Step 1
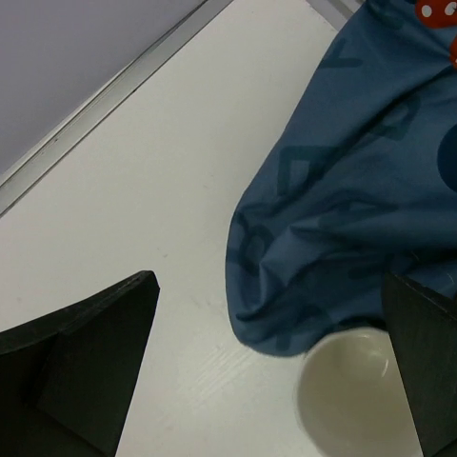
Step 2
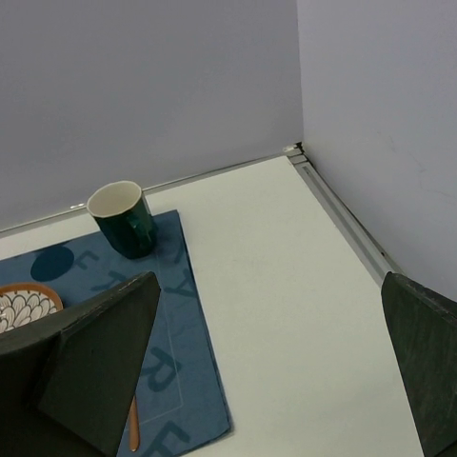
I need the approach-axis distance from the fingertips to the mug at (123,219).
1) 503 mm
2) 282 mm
2) 282 mm
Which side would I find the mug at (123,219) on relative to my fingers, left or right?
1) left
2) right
1) left
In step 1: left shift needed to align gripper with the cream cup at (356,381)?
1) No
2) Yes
1) No
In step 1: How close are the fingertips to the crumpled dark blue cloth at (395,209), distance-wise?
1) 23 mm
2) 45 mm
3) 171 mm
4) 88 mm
3) 171 mm
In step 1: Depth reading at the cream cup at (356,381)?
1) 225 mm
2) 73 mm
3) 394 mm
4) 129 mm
1) 225 mm
